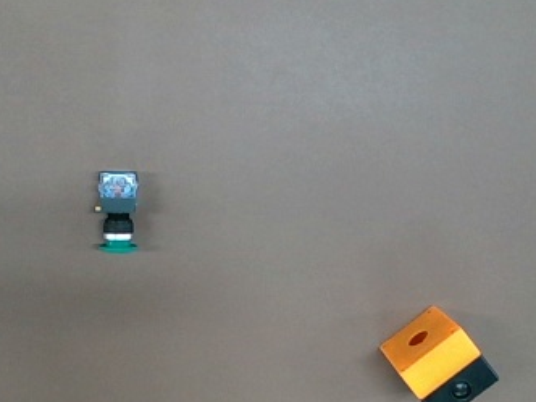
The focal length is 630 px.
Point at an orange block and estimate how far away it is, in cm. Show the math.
Position in the image: (430, 347)
Endpoints: (400, 374), (460, 327)
Size in pixels = √((460 - 400)² + (374 - 327)²) = 76 px
True size ≈ 7.0 cm
Distance from the camera = focal length × true size / size in pixels = 630 × 7.0 / 76 = 58.0 cm
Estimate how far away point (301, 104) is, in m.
0.609
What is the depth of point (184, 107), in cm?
60.6
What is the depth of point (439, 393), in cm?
58.0
